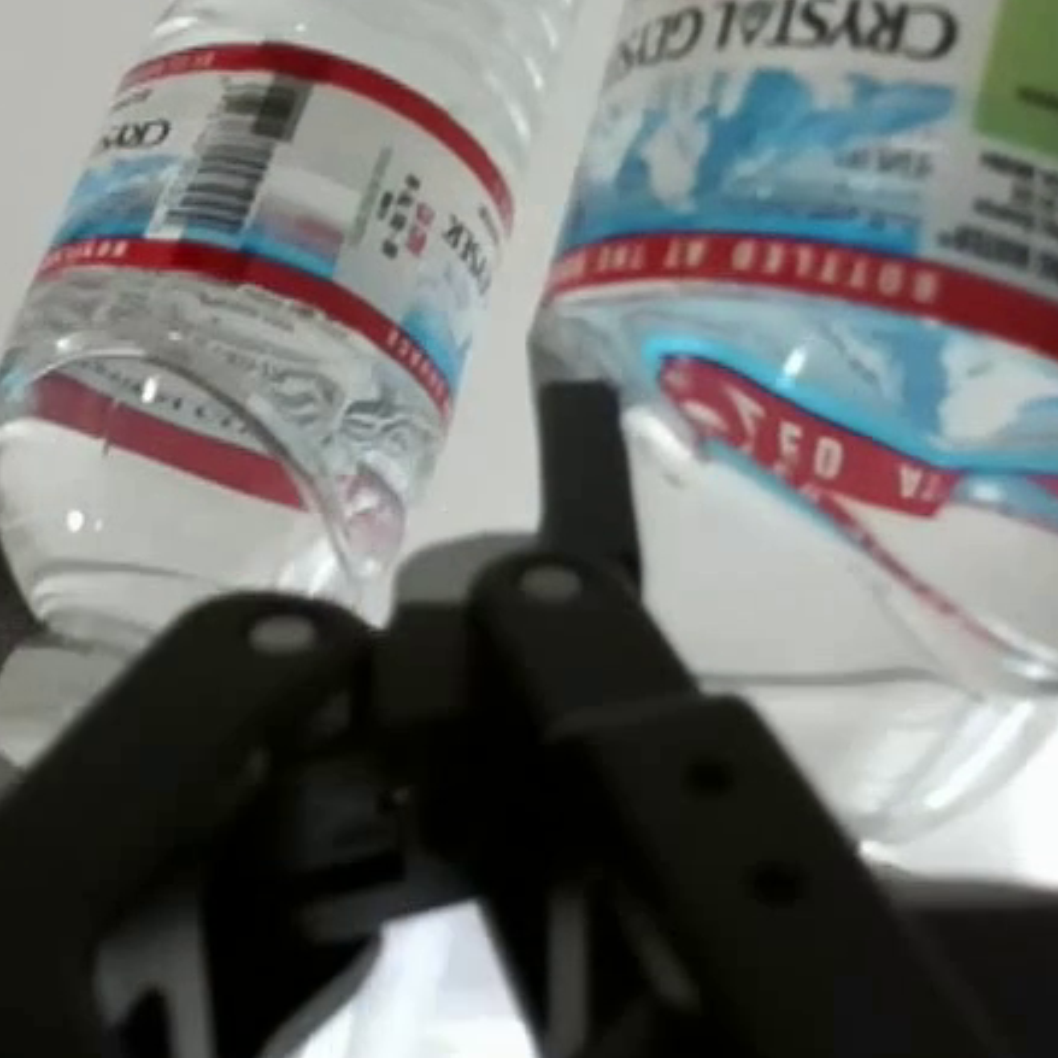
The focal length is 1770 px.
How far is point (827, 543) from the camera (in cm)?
14.8
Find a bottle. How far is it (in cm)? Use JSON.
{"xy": [251, 307], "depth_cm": 23.4}
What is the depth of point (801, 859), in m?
0.088
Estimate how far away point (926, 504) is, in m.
0.146
